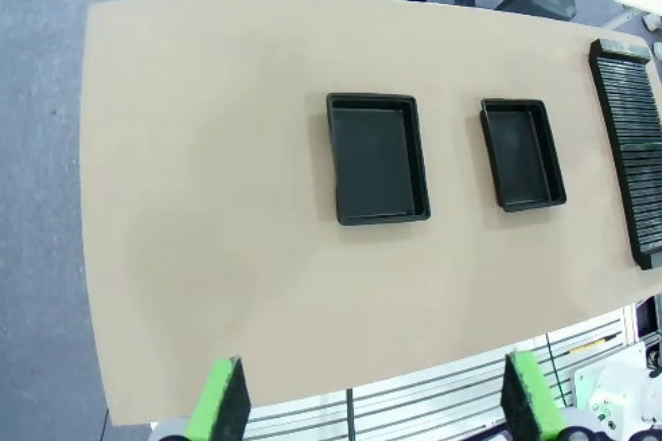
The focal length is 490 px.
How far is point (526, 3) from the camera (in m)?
1.56
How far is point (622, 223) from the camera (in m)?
0.88
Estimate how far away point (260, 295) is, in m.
0.62
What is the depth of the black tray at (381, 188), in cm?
71.6
